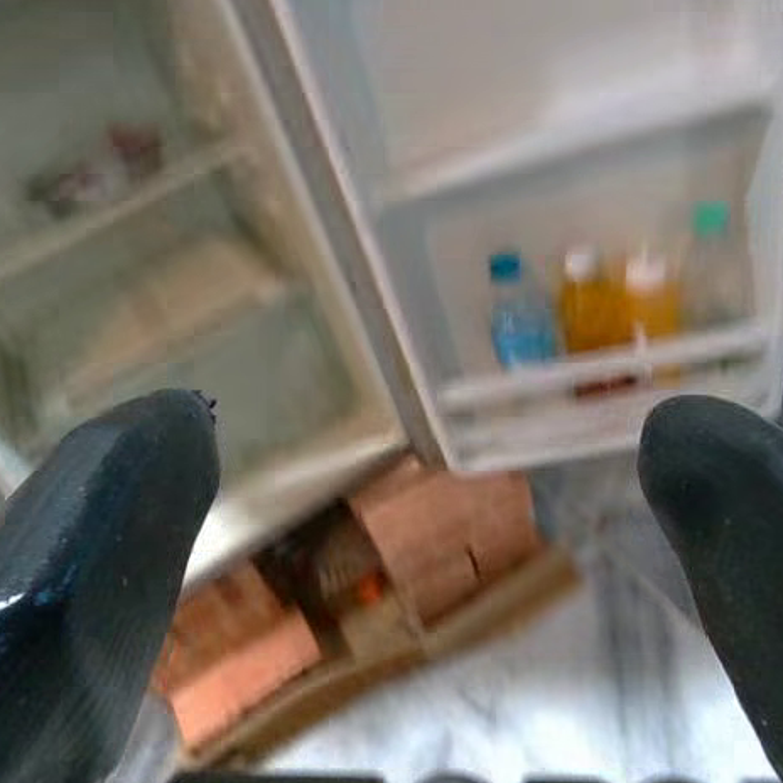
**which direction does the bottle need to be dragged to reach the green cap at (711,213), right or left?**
Right

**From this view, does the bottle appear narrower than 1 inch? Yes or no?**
No

